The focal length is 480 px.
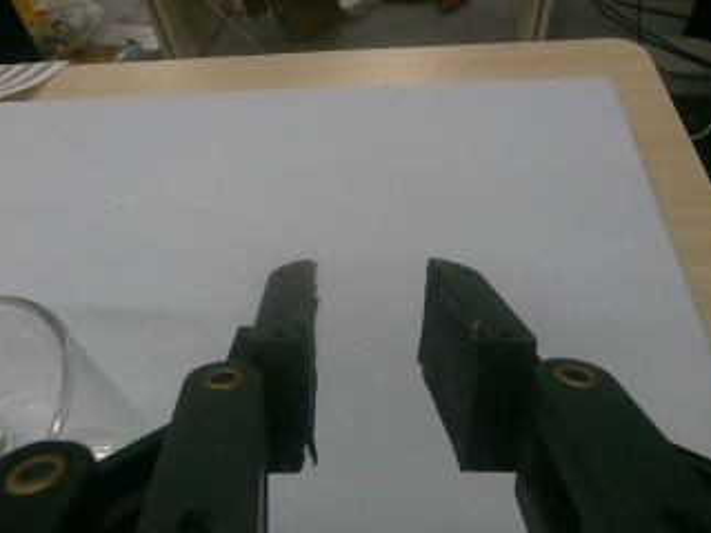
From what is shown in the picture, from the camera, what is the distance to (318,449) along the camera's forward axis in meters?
0.179

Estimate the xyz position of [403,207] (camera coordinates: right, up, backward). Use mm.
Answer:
(24, 31, -254)

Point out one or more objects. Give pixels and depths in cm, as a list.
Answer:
- white sheet (301, 167): 28.2 cm

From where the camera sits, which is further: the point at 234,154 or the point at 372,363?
the point at 234,154

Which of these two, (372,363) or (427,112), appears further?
(427,112)

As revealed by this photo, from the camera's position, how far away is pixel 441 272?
0.095 metres

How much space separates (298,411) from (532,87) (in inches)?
11.53

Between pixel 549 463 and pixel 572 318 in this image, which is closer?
pixel 549 463

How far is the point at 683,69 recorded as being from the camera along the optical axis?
56.71 inches

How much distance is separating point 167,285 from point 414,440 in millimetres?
139

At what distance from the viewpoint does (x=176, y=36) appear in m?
1.633

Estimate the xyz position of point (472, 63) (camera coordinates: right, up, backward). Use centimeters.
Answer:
(8.9, 15.6, -37.5)

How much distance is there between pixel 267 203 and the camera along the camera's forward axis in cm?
26.5

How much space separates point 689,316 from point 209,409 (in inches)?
8.12

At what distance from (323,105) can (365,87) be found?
0.033 meters

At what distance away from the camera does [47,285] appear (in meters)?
0.243

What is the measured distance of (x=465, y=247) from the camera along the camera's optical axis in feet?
0.765

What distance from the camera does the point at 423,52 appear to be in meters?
0.393
